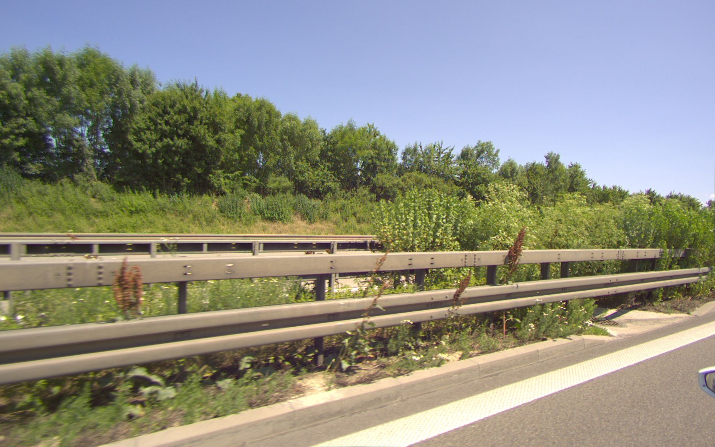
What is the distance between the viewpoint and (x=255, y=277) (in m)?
3.62

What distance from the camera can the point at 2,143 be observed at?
21384 millimetres

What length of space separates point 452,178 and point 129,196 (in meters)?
32.4

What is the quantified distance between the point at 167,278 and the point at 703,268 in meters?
10.7

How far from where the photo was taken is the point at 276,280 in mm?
4345

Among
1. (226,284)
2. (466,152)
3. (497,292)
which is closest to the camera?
(226,284)

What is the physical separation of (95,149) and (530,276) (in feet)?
95.6

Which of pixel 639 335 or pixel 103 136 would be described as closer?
pixel 639 335

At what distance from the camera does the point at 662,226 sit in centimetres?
788

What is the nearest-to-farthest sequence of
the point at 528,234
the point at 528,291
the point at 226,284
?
the point at 226,284 → the point at 528,291 → the point at 528,234

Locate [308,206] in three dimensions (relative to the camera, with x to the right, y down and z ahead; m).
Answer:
(-4.12, -1.53, 29.29)

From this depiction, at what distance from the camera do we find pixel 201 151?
2691 cm

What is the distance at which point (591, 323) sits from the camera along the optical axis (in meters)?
5.54

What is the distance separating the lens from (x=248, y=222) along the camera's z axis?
85.6 ft

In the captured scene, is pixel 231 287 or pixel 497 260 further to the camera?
pixel 497 260

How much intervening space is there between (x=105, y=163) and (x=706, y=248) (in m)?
31.4

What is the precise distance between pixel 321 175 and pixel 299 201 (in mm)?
3875

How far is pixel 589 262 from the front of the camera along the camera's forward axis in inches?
312

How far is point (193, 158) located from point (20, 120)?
31.4ft

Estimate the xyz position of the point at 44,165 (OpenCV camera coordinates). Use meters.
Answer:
(-19.65, -3.65, 22.80)

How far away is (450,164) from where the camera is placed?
135 ft

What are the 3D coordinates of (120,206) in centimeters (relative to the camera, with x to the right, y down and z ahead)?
(-1462, -114, 2241)

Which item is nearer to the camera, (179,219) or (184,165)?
(179,219)
